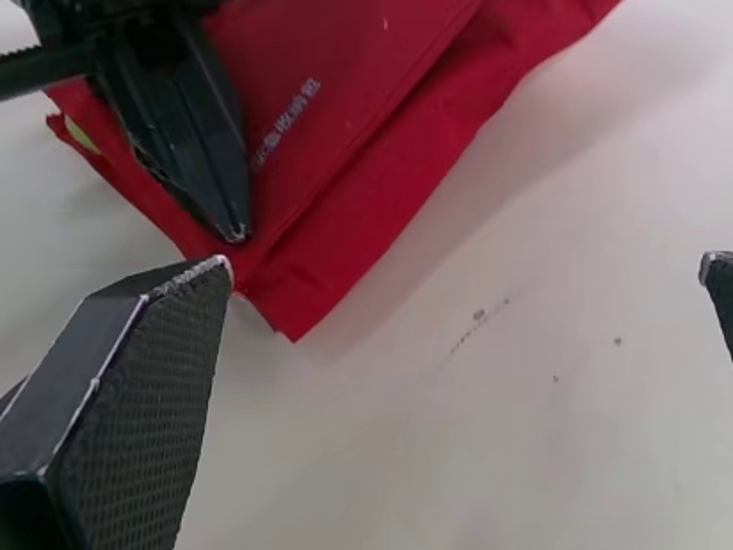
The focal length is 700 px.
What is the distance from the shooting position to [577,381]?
0.579 feet

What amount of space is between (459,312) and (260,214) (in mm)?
63

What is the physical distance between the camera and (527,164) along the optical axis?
0.228 m

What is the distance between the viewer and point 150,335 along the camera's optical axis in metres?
0.076

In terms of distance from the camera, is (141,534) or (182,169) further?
(182,169)

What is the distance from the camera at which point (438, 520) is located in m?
0.160

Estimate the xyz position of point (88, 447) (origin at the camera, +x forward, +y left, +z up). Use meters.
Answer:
(0.064, 0.025, -0.015)

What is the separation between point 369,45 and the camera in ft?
0.664

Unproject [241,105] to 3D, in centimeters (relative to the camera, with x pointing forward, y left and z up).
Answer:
(21.5, 3.9, 5.3)

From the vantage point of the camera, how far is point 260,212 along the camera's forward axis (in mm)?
199

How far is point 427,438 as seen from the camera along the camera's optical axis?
0.173m

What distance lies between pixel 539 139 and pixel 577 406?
101mm

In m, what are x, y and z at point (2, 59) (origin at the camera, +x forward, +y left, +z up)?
(0.206, 0.109, 0.065)

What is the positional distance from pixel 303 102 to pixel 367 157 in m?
0.026

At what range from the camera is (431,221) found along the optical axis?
0.218 metres

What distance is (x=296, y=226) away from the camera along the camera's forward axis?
0.198 m

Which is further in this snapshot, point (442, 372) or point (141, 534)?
point (442, 372)

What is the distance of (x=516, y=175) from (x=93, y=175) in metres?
0.150

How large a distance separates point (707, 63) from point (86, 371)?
0.824 feet

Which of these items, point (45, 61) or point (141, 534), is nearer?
point (141, 534)
